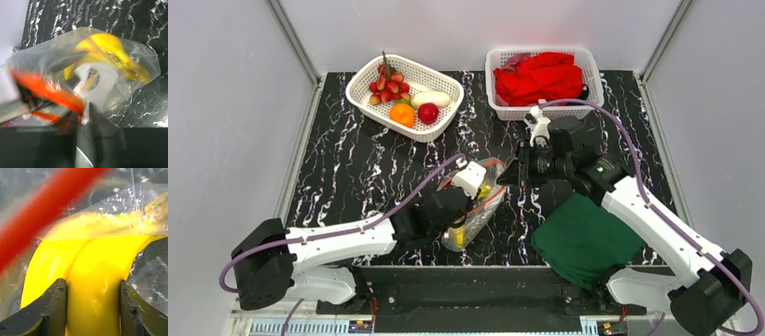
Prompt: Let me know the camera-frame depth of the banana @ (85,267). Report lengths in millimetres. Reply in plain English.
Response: Looks like 144 mm.

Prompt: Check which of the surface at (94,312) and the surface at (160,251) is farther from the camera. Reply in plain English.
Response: Probably the surface at (160,251).

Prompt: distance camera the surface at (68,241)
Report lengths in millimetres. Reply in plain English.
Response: Close to 157 mm.

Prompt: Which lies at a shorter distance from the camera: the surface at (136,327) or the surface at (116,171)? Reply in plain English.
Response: Looks like the surface at (136,327).

